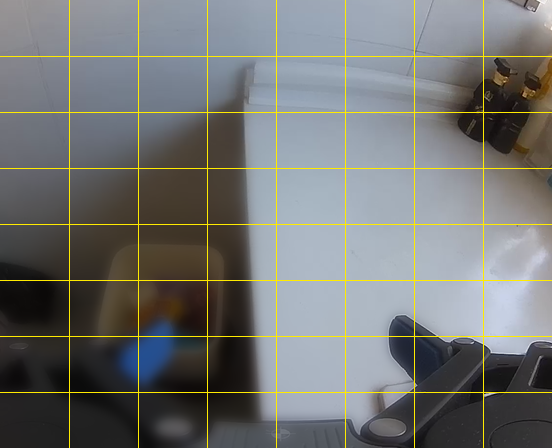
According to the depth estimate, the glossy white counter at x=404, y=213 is 433 millimetres from the camera.
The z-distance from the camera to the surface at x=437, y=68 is 525 millimetres.
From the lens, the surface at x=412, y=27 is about 467 millimetres away.
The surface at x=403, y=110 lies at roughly 566 millimetres from the camera.
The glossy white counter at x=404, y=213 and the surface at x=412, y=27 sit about 294 millimetres from each other.
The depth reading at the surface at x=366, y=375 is 308 millimetres.
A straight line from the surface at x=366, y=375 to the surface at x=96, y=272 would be 805 millimetres long.
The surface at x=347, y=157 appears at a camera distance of 481 millimetres.
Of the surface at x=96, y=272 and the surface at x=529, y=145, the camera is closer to the surface at x=529, y=145.
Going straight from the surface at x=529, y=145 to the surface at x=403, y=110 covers 260 millimetres.
